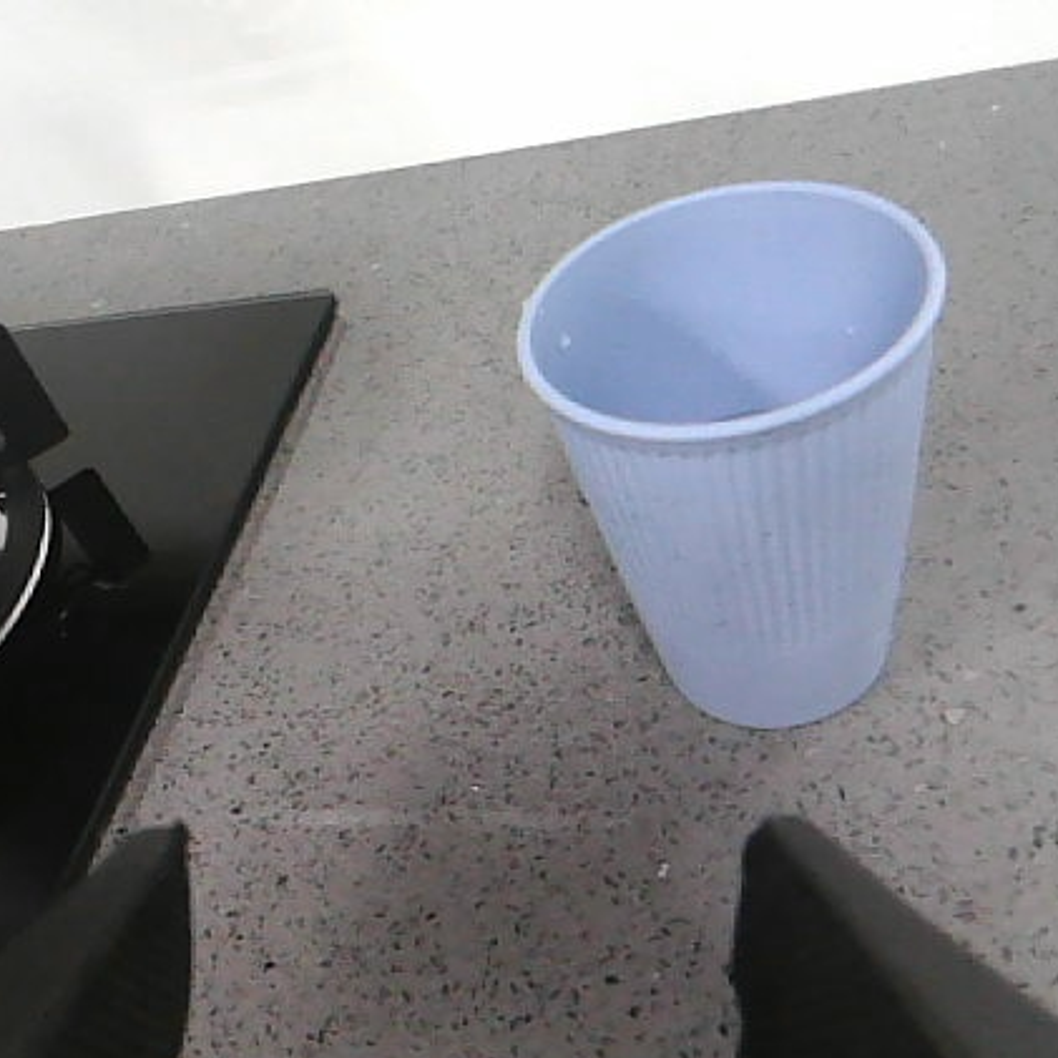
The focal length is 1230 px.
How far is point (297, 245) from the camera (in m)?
0.54
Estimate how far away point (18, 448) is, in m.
0.44
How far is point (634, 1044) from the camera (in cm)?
25.8
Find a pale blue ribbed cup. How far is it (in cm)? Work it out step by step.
Pixel: (730, 350)
Opposite edges: (676, 684), (750, 185)
Span in pixels = √((750 - 676)² + (684 - 185)²) = 504 px
Real span ≈ 11.7 cm
Distance from the camera = focal length × real span / span in pixels = 1230 × 11.7 / 504 = 28.6 cm
